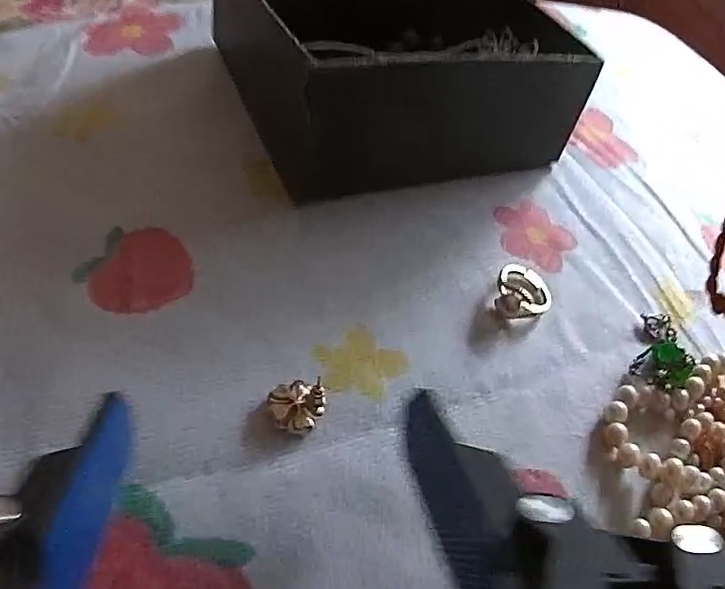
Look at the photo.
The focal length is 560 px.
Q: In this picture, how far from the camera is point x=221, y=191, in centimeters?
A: 18.7
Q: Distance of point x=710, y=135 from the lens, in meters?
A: 0.302
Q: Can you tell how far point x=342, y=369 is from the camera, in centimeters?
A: 15.4
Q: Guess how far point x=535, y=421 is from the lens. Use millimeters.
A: 156
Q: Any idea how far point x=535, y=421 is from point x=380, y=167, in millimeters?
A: 99
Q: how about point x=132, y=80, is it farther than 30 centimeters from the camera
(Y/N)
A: N
